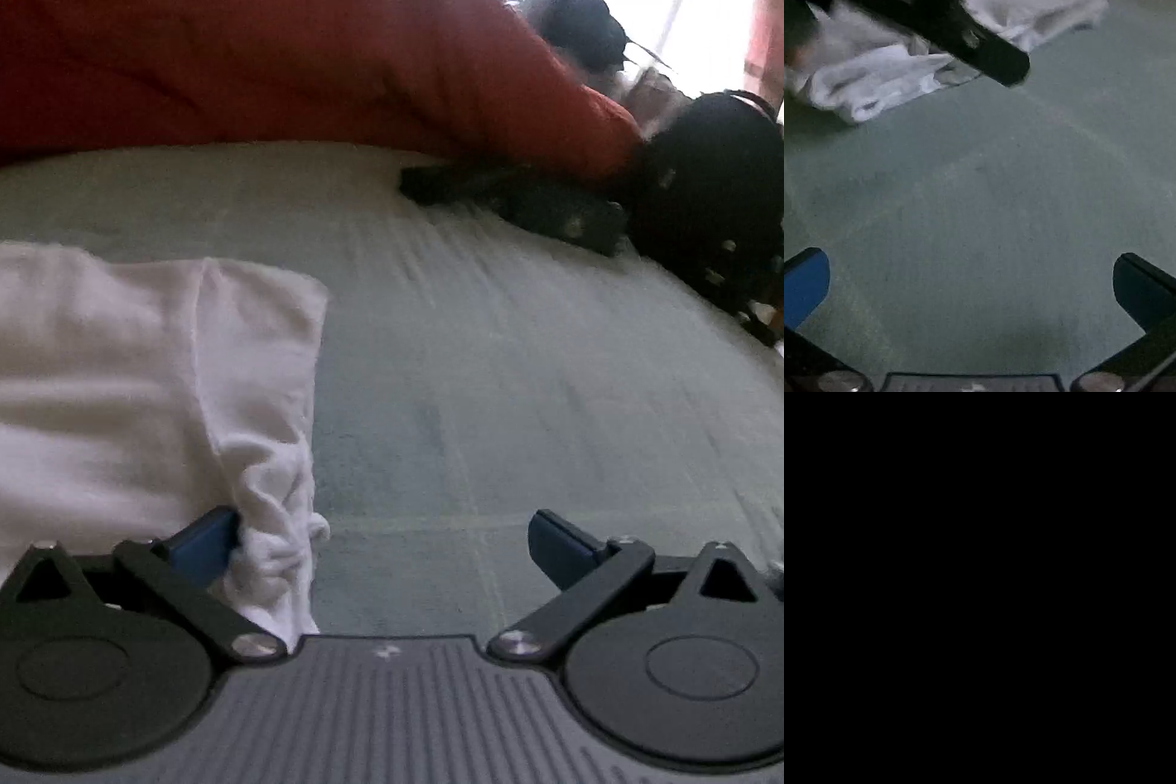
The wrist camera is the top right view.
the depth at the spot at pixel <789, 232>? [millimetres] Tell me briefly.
Measured from the camera, the spot at pixel <789, 232> is 220mm away.
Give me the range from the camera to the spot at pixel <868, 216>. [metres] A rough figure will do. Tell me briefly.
In this image, the depth of the spot at pixel <868, 216> is roughly 0.22m.
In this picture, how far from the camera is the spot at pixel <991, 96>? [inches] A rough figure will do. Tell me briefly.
The estimated depth of the spot at pixel <991, 96> from the camera is 11in.
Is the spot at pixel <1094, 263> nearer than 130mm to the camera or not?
No
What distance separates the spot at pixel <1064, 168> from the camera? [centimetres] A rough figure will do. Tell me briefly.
The range from the camera to the spot at pixel <1064, 168> is 23cm.
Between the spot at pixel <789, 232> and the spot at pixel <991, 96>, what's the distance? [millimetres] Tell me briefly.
The straight-line distance between the spot at pixel <789, 232> and the spot at pixel <991, 96> is 150mm.
